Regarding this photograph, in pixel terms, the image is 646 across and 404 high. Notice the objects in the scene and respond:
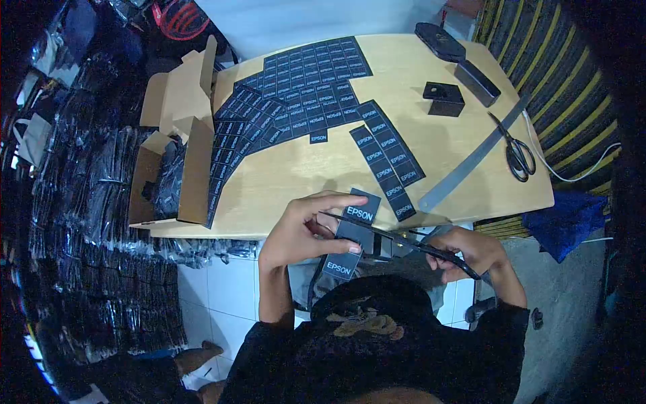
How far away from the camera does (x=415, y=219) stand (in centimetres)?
34.1

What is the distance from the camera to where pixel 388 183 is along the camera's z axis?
371mm

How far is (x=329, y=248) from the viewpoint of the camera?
9.64 inches

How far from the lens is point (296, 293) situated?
0.559 meters

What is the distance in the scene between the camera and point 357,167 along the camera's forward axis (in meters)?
0.390

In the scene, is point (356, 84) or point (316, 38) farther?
point (316, 38)

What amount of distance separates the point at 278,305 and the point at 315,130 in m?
0.353

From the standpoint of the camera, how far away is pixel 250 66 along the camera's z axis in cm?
53.7

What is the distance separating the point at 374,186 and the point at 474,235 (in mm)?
206

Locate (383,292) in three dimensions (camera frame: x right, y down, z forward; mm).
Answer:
(181, 221, 461)

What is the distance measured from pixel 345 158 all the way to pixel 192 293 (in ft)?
4.907

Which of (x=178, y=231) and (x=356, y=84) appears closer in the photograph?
(x=356, y=84)

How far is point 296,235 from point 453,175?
1.068 ft

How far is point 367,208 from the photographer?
0.809 feet

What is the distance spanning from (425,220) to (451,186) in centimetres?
9.1

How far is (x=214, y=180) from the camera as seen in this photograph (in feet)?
1.551

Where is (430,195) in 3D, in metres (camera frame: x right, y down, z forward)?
(0.223, -0.015, 0.341)

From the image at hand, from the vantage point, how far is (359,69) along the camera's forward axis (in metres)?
0.440

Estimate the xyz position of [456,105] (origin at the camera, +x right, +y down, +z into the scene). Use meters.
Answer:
(0.303, -0.206, 0.315)

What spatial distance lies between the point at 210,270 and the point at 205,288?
15.5 cm

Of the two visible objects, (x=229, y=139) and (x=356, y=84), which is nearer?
(x=356, y=84)
